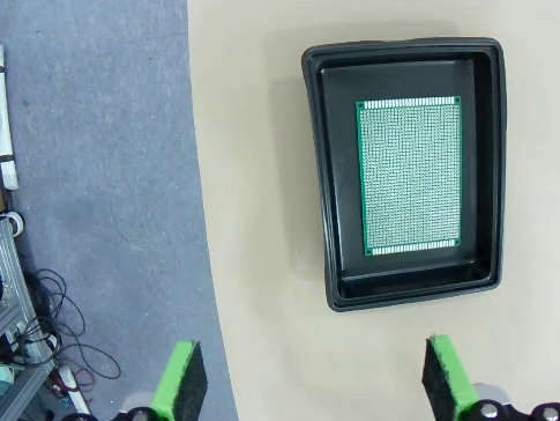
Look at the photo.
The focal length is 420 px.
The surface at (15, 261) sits 121.3 cm from the camera.
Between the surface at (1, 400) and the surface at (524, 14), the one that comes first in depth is the surface at (524, 14).
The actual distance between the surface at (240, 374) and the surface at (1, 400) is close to 122.3 cm.
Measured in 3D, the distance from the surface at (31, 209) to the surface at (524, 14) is 148.5 cm.
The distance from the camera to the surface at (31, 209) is 128.5 cm.
